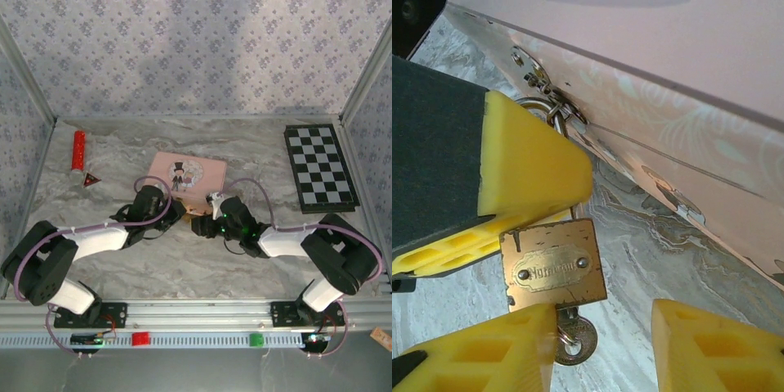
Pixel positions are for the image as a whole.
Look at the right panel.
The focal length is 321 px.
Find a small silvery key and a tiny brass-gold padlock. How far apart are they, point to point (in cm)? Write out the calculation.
Small silvery key: pixel (574, 342), depth ≈ 9.2 cm
Tiny brass-gold padlock: pixel (554, 273), depth ≈ 9.4 cm
Offset across the image ≈ 2.1 cm
Depth offset = 9.4 − 9.2 = 0.2 cm
Straight-line distance = √(offset across the image² + depth offset²) = √(2.1² + 0.2²) = 2.1 cm
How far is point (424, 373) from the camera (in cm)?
5.8
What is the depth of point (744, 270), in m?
0.14
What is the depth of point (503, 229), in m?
0.10
